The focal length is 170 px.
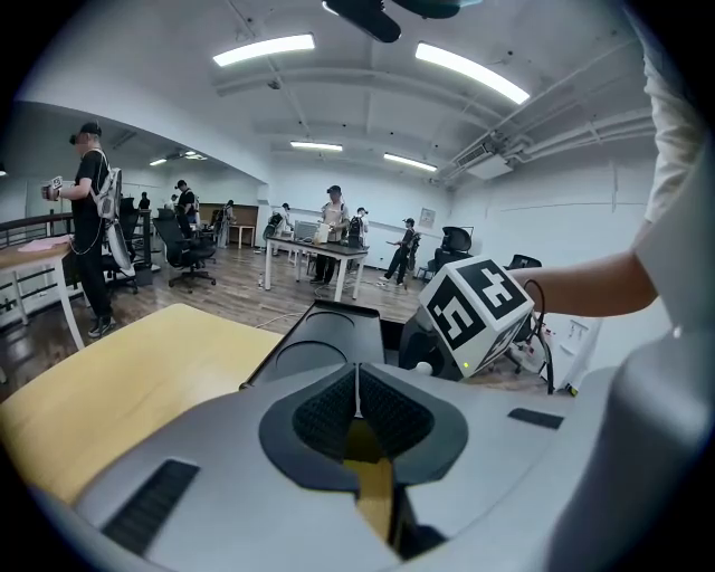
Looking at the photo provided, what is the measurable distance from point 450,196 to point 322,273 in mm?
4659

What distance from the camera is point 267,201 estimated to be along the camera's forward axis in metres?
4.609

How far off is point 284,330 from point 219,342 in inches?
53.24

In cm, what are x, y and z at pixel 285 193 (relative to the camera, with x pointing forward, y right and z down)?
(466.5, -219.9, -276.1)

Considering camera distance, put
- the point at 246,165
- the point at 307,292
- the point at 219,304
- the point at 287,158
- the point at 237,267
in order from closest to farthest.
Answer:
1. the point at 219,304
2. the point at 307,292
3. the point at 237,267
4. the point at 246,165
5. the point at 287,158

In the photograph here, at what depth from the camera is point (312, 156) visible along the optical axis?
427.9cm

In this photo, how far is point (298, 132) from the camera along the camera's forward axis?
3.161 meters

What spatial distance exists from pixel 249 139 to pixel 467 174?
5.645 metres

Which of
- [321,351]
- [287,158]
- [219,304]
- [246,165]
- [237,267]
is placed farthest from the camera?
[287,158]

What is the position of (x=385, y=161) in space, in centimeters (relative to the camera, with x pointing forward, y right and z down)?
(410.3, 82.3, -340.0)

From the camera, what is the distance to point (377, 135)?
3181 millimetres

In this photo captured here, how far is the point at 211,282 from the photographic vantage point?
1.947 metres

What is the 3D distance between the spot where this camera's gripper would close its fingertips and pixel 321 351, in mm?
113

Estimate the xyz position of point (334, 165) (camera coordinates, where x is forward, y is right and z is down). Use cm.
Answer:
(442.7, -65.2, -348.3)

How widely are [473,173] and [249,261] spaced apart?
5354 mm

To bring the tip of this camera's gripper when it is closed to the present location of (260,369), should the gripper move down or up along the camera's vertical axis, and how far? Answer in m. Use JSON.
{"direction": "down", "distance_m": 0.036}

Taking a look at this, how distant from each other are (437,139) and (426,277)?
151.52 inches

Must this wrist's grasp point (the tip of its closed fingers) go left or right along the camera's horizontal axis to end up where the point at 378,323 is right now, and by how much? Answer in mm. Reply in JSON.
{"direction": "right", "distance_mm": 32}

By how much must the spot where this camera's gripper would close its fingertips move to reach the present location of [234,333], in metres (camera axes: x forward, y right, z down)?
(0.180, -0.255, 0.049)

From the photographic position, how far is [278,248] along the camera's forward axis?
498.4cm

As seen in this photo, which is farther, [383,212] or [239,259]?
[383,212]

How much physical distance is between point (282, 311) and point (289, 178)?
461.7 centimetres

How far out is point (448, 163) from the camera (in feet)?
10.559

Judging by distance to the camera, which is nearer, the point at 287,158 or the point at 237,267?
the point at 237,267

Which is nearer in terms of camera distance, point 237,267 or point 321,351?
point 321,351

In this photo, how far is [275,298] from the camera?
6.771 ft

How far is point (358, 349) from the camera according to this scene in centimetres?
22.3
